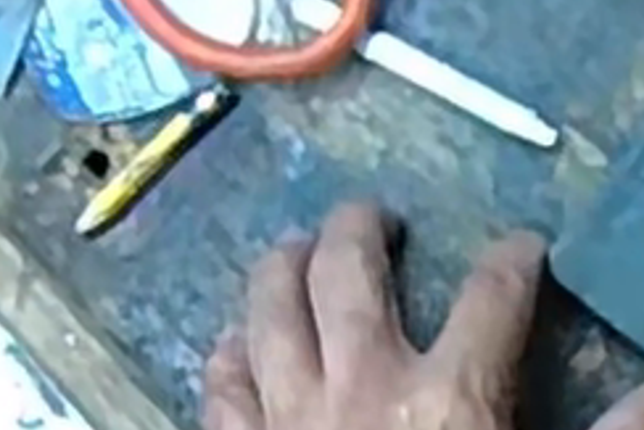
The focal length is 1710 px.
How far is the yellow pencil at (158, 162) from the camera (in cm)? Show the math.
Opposite edges: (225, 85), (77, 235)
True span parallel to the image plane ≈ 6.2 cm
Span in the image = sqrt((225 - 77)^2 + (235 - 85)^2) = 211 px
Distance = focal length * true span / span in the image = 1710 * 6.2 / 211 = 50.2 cm
